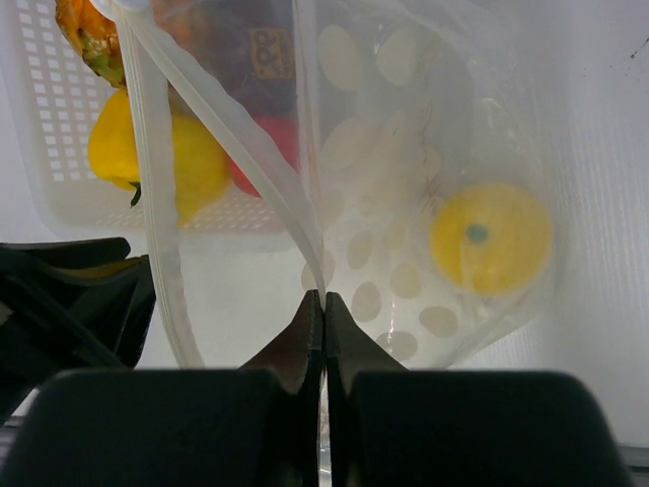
- How far off is the zip-top bag at (406, 133) from pixel (374, 188) (millimetres)? Number only.
= 50
- Straight-line distance, pixel (558, 49) to pixel (608, 125) (millimetres)? Number only.
= 64
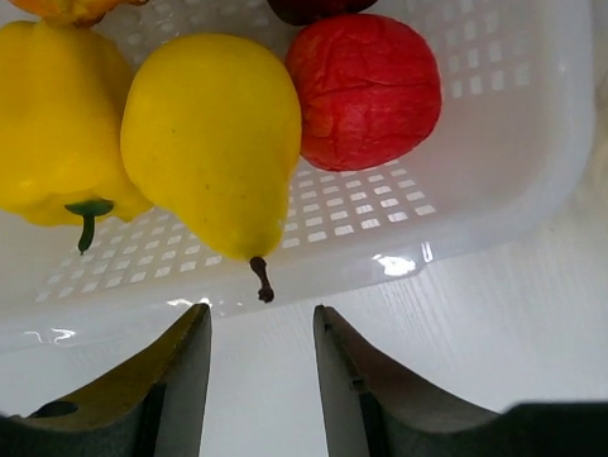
- How far off is the white perforated tray at (486, 201) from pixel (374, 298) (millimetres)? Number only.
= 123
- Straight-line distance, the yellow pear at (209, 138) to the yellow bell pepper at (44, 125) (millimetres)? Number only.
= 70
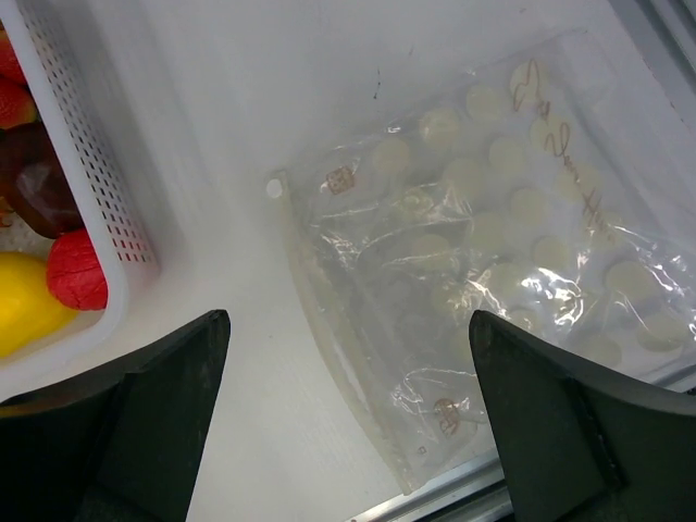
- How far off is pixel (350, 183) from the rail at (457, 495) (millimetres)? Number only.
= 275
- Straight-line distance, pixel (141, 77) to pixel (395, 269) (millimetres)? Number only.
= 274
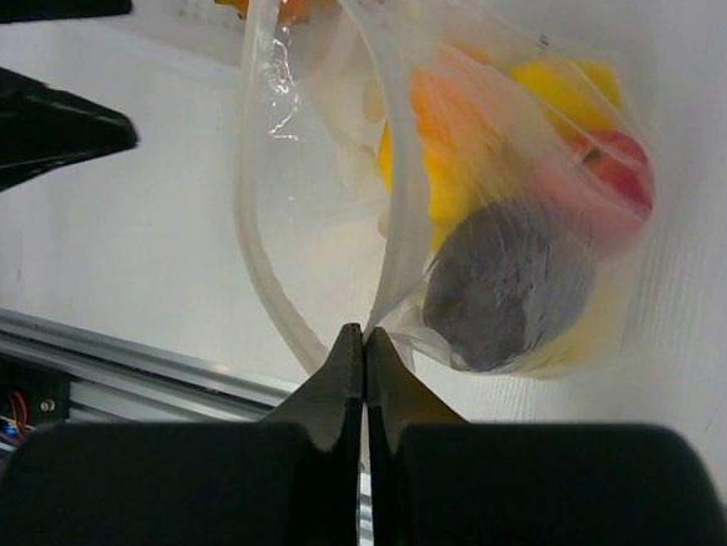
- How far off is pixel (584, 446) from pixel (687, 147) (millimetres)? Number only.
= 360
- Straight-line distance, pixel (502, 410) to pixel (155, 227) (millimetres)? Number only.
= 355
